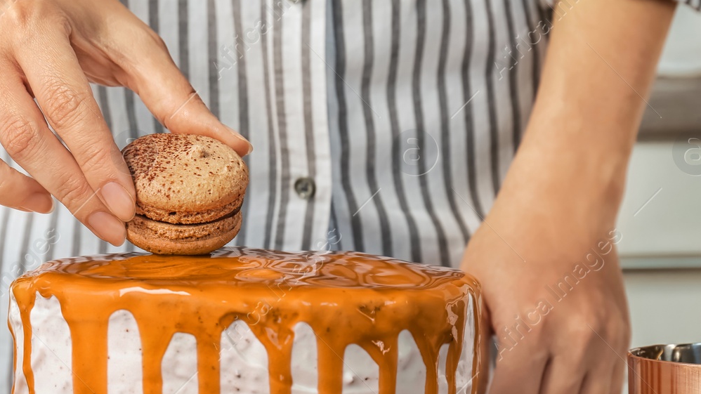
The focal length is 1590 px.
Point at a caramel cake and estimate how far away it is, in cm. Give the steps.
Location: (244, 391)
Edge pixels: (15, 388), (474, 391)
Span in the image = sqrt((474 - 15)^2 + (391 - 388)^2) = 459 px
Physical span ≈ 17.1 cm
Depth = focal length * physical span / span in the image = 1590 * 17.1 / 459 = 59.2 cm
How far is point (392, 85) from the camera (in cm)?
79.9
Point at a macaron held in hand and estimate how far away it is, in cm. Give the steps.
Location: (185, 193)
Edge pixels: (175, 135), (195, 253)
Span in the image = sqrt((195 - 175)^2 + (253 - 135)^2) = 120 px
Physical span ≈ 4.8 cm
Depth = focal length * physical span / span in the image = 1590 * 4.8 / 120 = 63.6 cm
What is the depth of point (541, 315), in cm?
69.6
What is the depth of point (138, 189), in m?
0.623
